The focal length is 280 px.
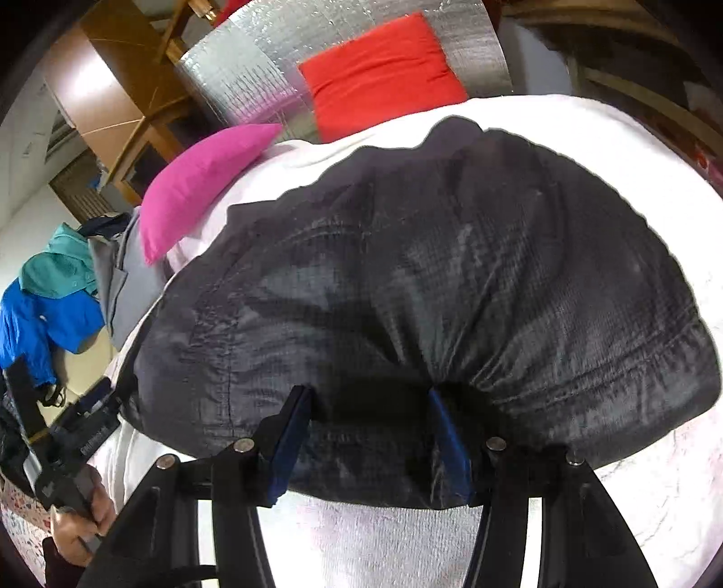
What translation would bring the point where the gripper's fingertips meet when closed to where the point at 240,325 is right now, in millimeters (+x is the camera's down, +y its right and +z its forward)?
(-32, -71, 14)

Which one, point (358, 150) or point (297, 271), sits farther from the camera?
point (358, 150)

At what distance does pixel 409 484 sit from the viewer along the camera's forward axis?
0.094 meters

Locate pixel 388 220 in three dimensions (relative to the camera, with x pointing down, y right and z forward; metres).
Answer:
(-0.051, 0.012, 0.138)

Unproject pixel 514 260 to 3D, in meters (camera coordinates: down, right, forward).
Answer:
(-0.023, 0.059, 0.098)

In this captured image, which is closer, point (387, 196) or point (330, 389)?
point (330, 389)

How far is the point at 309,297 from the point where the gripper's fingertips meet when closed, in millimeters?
54

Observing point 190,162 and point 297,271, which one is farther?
point 190,162

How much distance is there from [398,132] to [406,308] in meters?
0.442

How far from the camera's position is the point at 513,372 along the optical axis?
91 millimetres

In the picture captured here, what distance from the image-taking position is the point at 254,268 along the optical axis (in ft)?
0.537

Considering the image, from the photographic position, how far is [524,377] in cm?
8.9

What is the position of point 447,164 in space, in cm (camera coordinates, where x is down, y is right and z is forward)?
(-10.0, 5.2, 15.5)

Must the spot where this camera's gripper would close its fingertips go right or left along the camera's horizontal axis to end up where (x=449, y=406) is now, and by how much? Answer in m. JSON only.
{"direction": "right", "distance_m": 0.028}

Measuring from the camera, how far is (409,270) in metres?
0.117

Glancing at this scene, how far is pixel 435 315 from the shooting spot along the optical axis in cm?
10.8

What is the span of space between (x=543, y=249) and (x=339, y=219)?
4.23 inches

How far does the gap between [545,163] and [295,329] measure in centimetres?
17.7

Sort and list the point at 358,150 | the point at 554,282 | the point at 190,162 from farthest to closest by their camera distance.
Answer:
the point at 190,162 > the point at 358,150 > the point at 554,282

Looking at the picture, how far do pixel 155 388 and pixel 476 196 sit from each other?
0.842ft

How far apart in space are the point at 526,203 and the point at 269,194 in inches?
19.74

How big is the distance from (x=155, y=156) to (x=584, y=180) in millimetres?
1139

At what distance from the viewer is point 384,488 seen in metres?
0.096

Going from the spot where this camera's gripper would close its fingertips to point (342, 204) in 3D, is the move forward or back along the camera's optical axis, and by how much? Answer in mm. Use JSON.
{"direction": "forward", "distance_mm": 29}

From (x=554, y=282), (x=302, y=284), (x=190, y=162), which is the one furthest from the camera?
(x=190, y=162)

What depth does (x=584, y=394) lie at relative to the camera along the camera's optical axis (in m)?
0.076

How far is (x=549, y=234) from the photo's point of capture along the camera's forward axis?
9.6 cm
